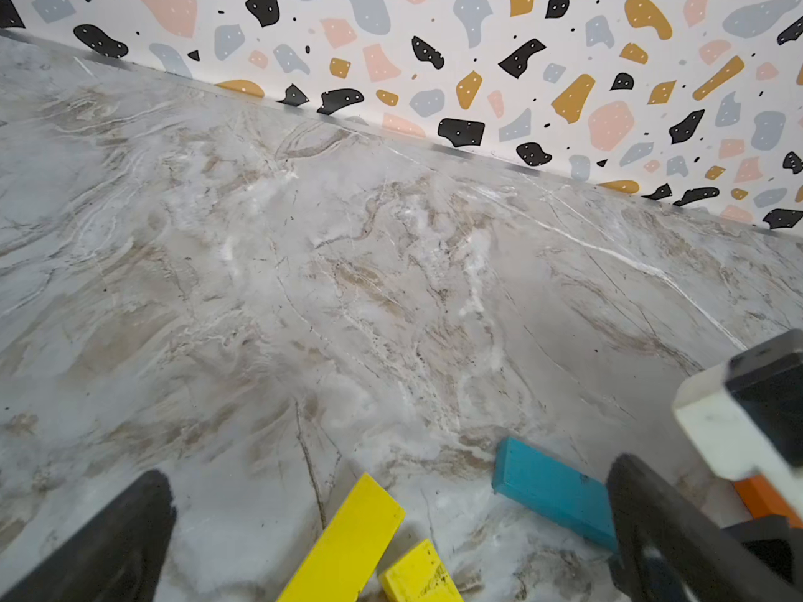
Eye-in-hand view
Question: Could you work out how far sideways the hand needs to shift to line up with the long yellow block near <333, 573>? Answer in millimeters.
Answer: 20 mm left.

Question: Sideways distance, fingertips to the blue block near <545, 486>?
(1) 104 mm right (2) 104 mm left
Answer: (1)

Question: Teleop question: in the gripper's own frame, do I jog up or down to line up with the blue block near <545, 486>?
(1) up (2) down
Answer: (2)

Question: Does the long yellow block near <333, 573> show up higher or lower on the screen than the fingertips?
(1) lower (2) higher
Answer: (1)

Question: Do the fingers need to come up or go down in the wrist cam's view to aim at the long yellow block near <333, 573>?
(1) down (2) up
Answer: (1)

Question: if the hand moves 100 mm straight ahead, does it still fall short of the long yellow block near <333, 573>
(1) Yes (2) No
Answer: (2)

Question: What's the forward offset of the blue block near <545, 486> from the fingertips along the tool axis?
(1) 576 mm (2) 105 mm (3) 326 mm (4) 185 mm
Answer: (2)

